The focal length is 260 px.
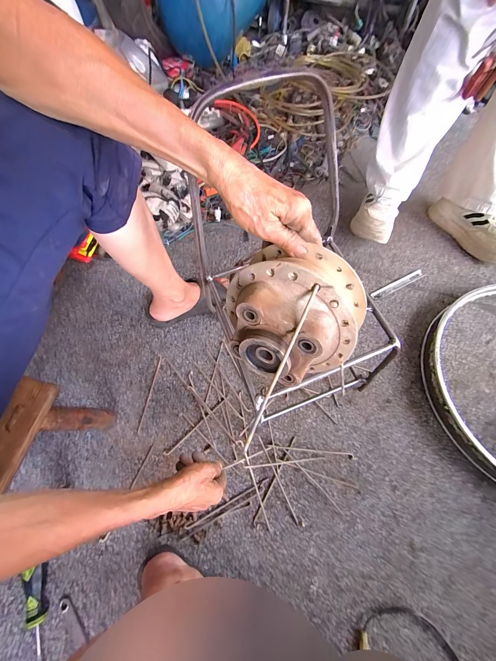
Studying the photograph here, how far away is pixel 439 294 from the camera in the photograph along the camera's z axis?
691 mm

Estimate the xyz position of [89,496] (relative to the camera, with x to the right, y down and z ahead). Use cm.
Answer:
(-17.6, 18.4, 29.3)

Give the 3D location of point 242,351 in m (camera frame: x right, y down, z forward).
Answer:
(-0.005, 0.023, 0.282)

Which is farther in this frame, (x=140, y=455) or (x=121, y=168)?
(x=140, y=455)

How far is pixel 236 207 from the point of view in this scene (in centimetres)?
25.2

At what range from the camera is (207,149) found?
0.24 m

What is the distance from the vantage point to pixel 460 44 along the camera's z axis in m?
0.47

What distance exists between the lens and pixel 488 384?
598mm

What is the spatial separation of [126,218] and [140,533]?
1.746 ft

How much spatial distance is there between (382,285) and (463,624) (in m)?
0.66

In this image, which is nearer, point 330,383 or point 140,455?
point 140,455

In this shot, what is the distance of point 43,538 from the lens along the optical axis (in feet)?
0.79

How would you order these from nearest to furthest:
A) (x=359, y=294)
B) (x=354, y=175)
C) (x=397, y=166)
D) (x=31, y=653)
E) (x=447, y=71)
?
(x=359, y=294)
(x=31, y=653)
(x=447, y=71)
(x=397, y=166)
(x=354, y=175)

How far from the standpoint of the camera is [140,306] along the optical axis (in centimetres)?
66.4

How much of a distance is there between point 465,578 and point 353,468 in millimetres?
239

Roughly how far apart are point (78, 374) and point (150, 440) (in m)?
0.23

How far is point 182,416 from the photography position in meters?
0.56

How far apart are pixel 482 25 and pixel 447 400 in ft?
2.19

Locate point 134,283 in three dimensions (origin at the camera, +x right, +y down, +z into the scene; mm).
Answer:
(-299, -123, 700)

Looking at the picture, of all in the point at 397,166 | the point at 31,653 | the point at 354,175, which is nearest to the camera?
the point at 31,653

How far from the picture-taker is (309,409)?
1.866 feet

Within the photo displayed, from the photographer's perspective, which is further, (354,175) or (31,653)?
(354,175)

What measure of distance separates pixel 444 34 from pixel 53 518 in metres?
0.92
